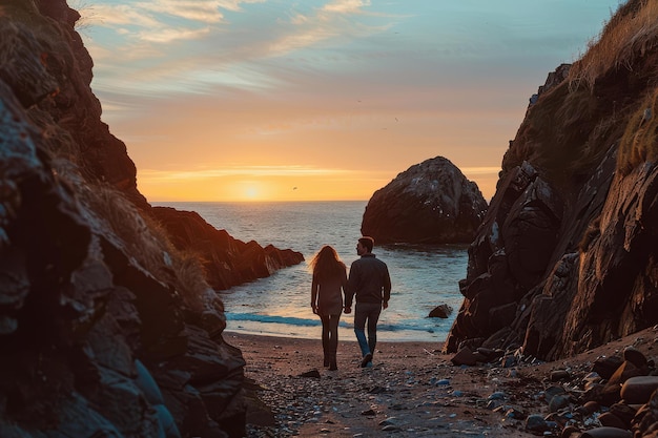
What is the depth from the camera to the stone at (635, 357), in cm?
853.1
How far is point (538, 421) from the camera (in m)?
8.062
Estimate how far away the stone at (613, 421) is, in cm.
754.7
